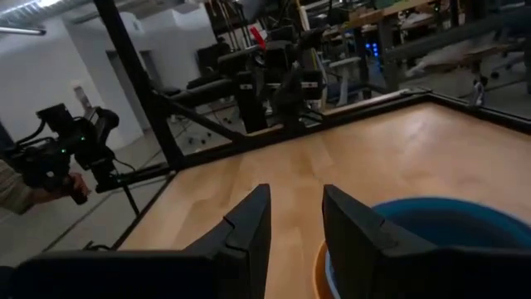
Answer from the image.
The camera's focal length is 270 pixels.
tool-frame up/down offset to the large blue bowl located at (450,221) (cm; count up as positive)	-9
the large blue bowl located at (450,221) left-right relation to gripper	right
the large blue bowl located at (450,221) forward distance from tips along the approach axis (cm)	11
